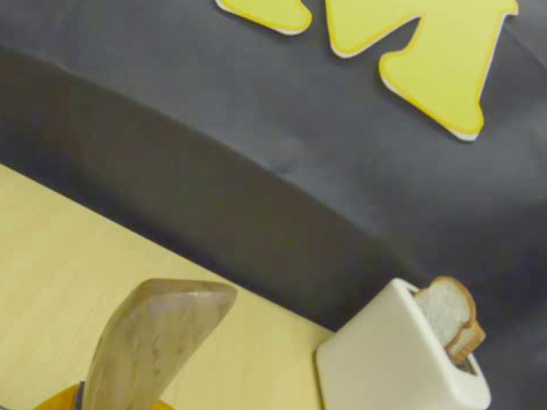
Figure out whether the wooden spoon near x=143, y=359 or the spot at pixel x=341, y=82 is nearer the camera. The wooden spoon near x=143, y=359 is in front.
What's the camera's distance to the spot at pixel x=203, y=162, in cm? Roughly 46.0 cm from the viewpoint.
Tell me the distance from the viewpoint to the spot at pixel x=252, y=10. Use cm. Depth: 40.1 cm.
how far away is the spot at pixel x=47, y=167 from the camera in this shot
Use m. It's roughly 0.465 m from the lens.
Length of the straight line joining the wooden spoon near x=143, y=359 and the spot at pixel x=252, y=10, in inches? It's about 17.6 in.
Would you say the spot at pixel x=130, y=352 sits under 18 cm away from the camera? yes
